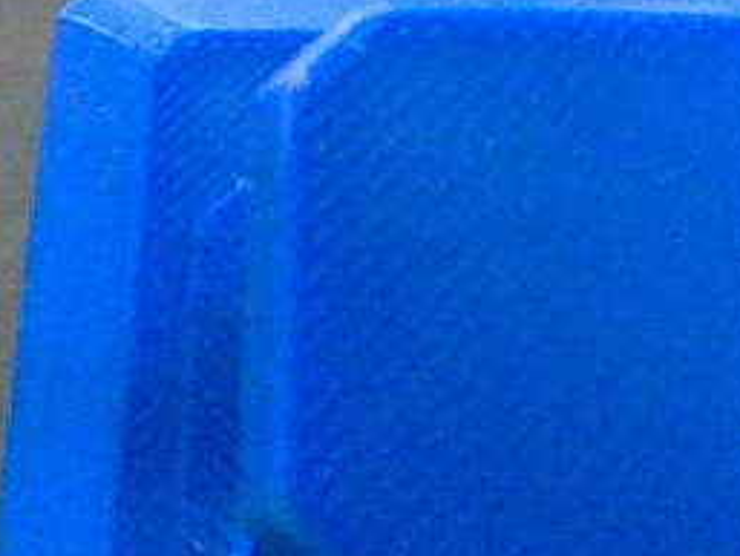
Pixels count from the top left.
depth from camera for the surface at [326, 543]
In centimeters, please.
6.1 centimeters.

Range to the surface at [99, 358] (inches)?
2.7 inches.

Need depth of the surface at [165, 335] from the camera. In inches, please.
2.7 inches.

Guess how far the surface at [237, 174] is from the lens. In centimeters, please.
7.1 centimeters.

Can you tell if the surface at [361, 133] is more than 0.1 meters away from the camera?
Nope.

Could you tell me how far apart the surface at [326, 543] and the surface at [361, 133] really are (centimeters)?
2.2 centimeters.

